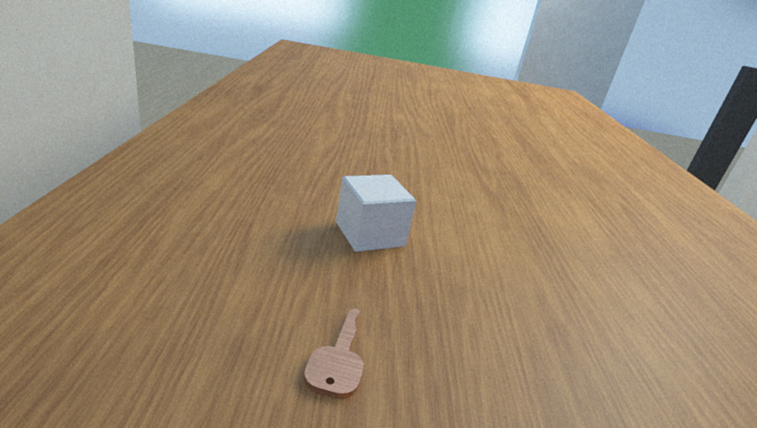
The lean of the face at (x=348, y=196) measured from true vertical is 0°.
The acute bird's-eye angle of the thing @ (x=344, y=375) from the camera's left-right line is 79°.
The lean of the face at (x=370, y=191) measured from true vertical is 90°.
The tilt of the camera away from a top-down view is 61°.
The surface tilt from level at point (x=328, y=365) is 0°.
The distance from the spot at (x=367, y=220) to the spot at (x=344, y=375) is 10.6 cm.
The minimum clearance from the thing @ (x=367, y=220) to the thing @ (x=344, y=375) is 5.6 cm.
